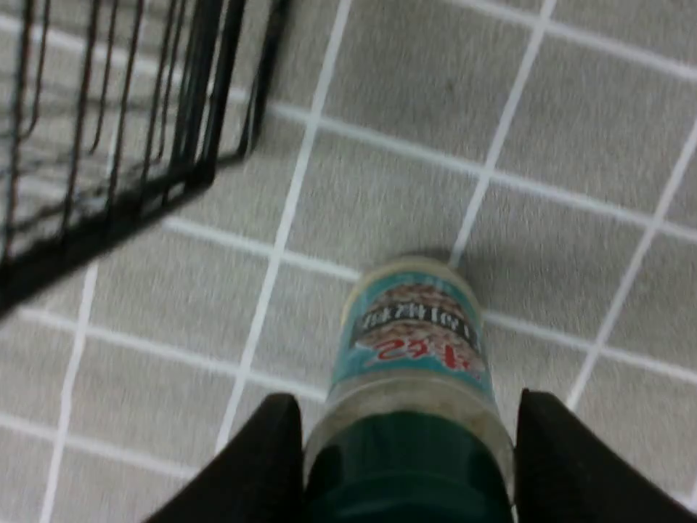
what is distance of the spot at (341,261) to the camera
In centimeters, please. Roughly 19cm
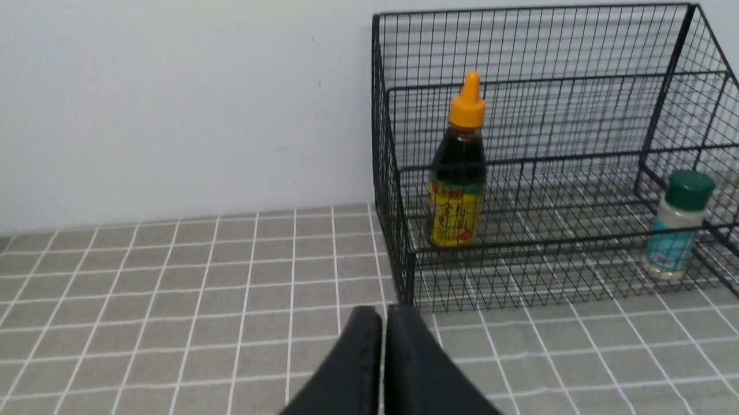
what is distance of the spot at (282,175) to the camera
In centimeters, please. Roughly 65cm
